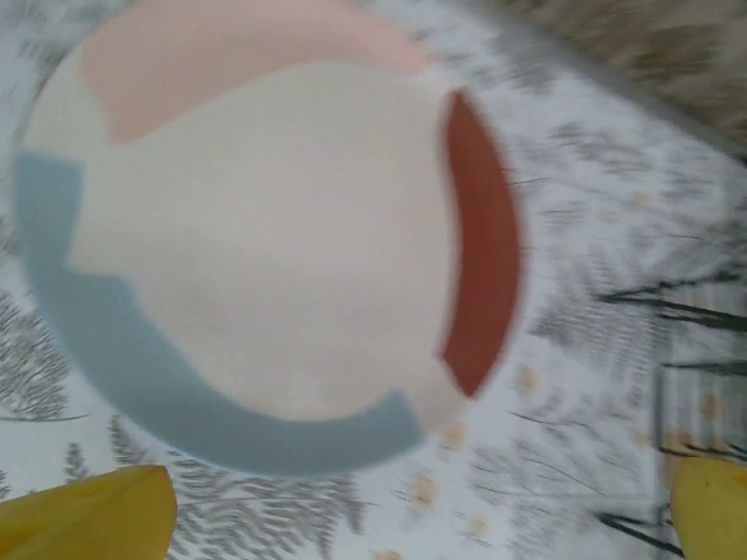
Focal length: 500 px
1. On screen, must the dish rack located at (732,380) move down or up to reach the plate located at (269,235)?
Up
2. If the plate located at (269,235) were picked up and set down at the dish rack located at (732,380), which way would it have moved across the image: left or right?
Right
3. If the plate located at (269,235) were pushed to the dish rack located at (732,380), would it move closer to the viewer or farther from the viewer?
Farther
